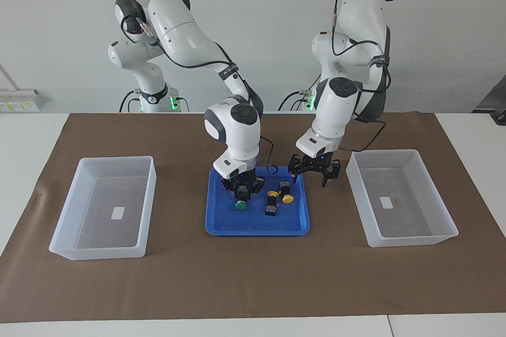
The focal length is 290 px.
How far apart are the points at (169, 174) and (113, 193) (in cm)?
20.1
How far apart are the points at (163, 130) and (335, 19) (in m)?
0.74
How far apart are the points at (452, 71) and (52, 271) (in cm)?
238.5
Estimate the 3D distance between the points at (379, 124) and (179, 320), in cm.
105.1
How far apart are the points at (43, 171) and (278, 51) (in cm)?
134.7
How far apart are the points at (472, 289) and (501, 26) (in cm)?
162.4
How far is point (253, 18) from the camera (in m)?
1.55
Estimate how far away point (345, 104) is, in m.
0.67
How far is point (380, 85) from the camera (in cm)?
74.4
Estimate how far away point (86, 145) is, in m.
1.12
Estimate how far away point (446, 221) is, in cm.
88.0
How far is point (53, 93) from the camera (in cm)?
187.5
